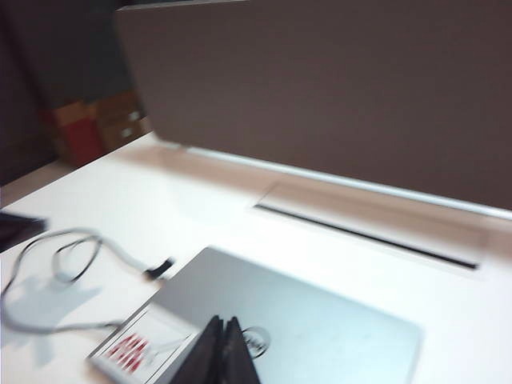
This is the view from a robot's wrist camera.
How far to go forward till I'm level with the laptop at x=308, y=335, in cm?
That'd be 21 centimetres.
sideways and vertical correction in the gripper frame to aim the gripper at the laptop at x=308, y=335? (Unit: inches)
Shift 2 inches right and 11 inches down.
